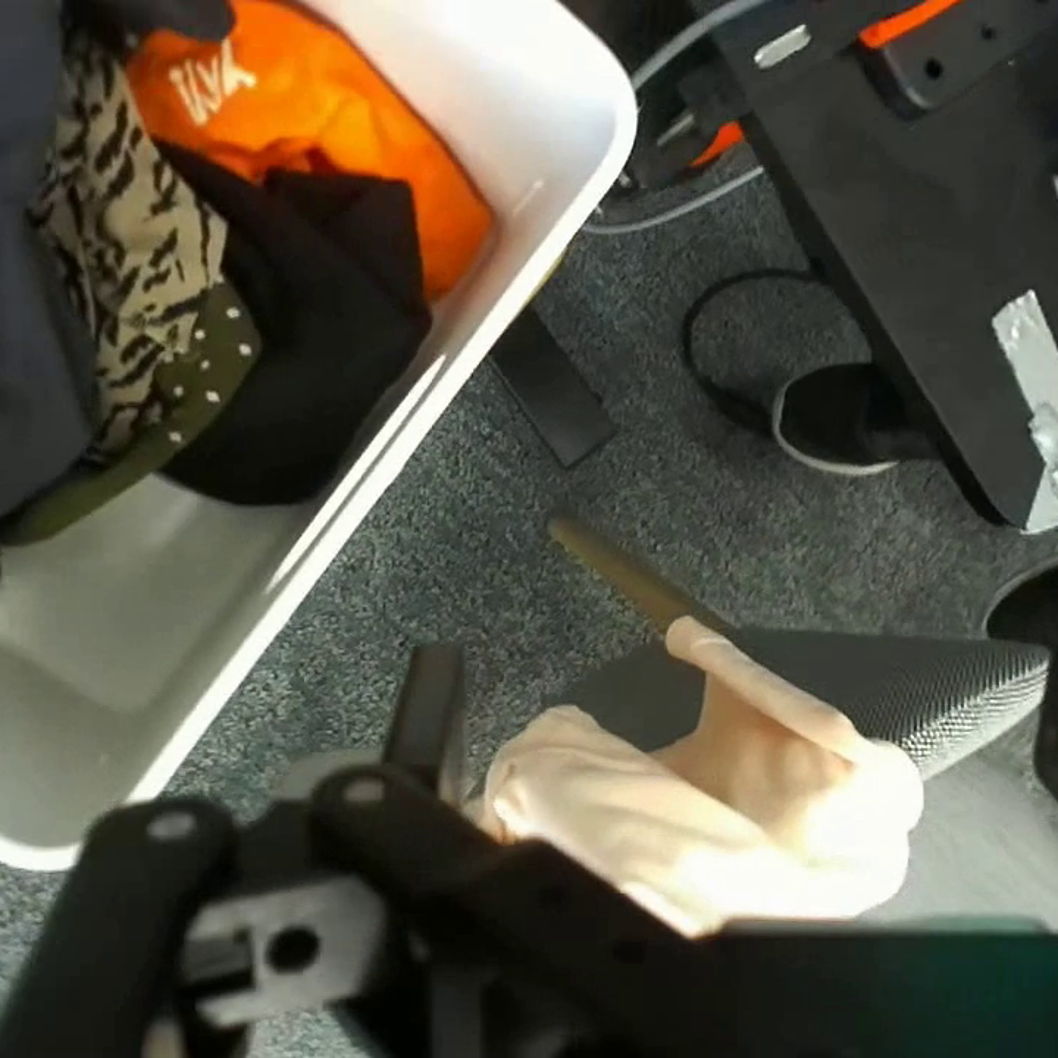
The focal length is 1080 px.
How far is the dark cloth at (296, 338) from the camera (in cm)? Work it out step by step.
Real size ≈ 13.0 cm
Edge pixels: (295, 502), (298, 174)
Apparent size = √((298 − 295)² + (502 − 174)²) = 328 px
Depth = focal length × real size ÷ apparent size = 1080 × 13.0 ÷ 328 = 42.8 cm
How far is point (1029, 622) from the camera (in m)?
1.081
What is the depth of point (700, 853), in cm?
33.6
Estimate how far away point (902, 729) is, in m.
0.409
